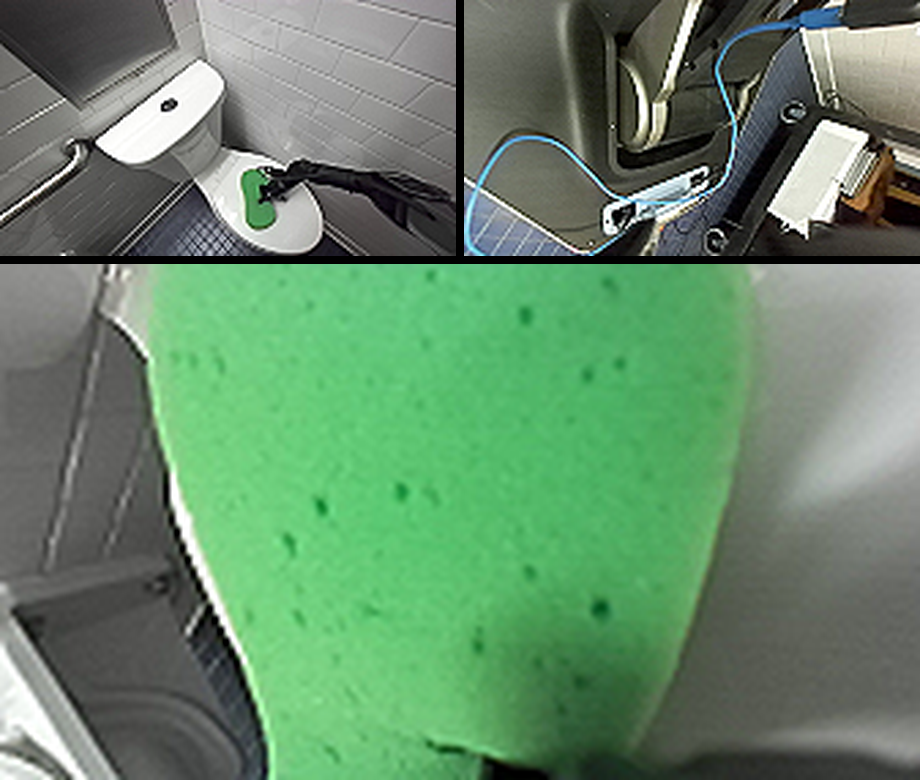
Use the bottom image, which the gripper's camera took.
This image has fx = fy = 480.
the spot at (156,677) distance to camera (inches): 32.9
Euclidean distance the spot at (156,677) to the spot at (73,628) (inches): 6.0
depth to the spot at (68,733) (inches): 23.9
